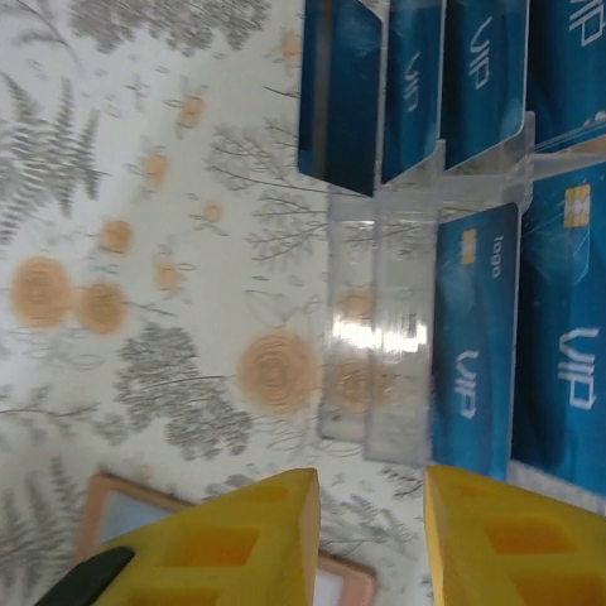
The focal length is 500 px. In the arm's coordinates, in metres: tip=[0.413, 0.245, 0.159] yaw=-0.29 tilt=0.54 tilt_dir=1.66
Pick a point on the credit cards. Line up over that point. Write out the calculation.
Credit cards: at (590, 327)
Going straight down, the gripper lands at: (420, 417)
Offset right in the image ~ 0.049 m
Offset up in the image ~ 0.030 m
Image right, in the arm's axes = (cos(yaw), sin(yaw)) = (cos(-0.29), sin(-0.29)) = (0.958, -0.286)
Image up, in the arm's axes = (-sin(yaw), cos(yaw)) = (0.286, 0.958)
Move = offset right * image right + offset up * image up = 0.049 * (0.958, -0.286) + 0.030 * (0.286, 0.958) = (0.056, 0.015) m
Target = tip + move = (0.413, 0.245) + (0.056, 0.015) = (0.469, 0.260) m
Length of the move = sqrt(0.056**2 + 0.015**2) = 0.058 m
Lined up already (within 0.02 m)? 0.058 >= 0.02, so no
